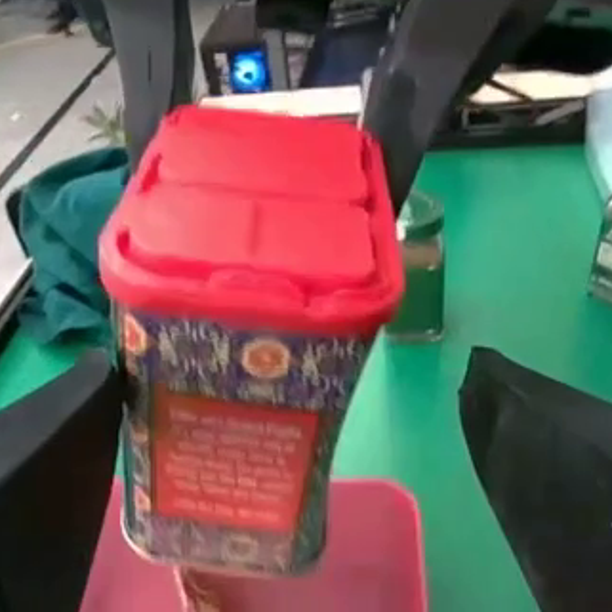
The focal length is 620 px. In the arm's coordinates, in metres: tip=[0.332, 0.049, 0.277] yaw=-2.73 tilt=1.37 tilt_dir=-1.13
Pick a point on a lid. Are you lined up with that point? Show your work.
Lid: pixel (380, 279)
Spot straight below the gripper: (288, 383)
Error right in the image ≈ 0.017 m
Error up in the image ≈ -0.004 m
Image right, in the arm's axes = (cos(yaw), sin(yaw)) = (cos(-2.73), sin(-2.73)) = (-0.916, -0.400)
Image up, in the arm's axes = (-sin(yaw), cos(yaw)) = (0.400, -0.916)
Move = error right × image right + error up × image up = 0.017 × (-0.916, -0.400) + (-0.004) × (0.400, -0.916) = (-0.017, -0.003) m
Goal = tip + move = (0.332, 0.049) + (-0.017, -0.003) = (0.315, 0.046) m
Distance to move = √((-0.017)² + (-0.003)²) = 0.017 m
Lined up (within 0.02 m)? 0.017 < 0.02, so yes
